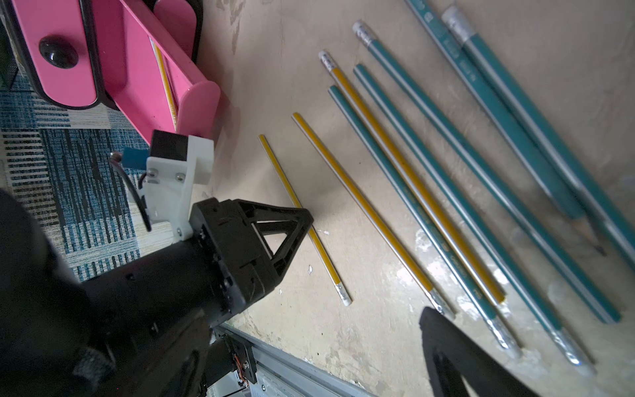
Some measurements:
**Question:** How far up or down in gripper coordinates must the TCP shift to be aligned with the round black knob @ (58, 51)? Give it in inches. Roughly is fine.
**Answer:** 4 up

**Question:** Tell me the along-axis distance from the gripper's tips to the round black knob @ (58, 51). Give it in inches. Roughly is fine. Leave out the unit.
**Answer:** 9

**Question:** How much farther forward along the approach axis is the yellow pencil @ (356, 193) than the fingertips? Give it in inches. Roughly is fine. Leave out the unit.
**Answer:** 4

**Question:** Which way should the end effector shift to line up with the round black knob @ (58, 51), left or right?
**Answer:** left

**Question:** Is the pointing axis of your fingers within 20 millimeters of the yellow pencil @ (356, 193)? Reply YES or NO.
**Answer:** NO

